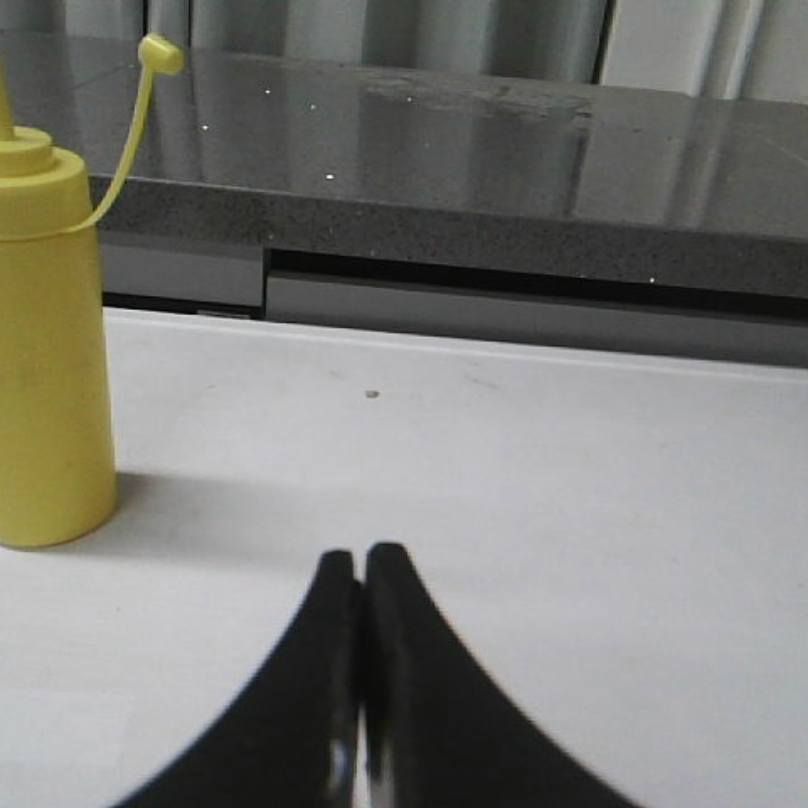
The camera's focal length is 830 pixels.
Query: What offset, measured in the gripper's frame, separates the fingertips from the bottle at (5, 214)? A rough figure will do.
Result: Left 0.13 m, up 0.02 m, forward 0.20 m
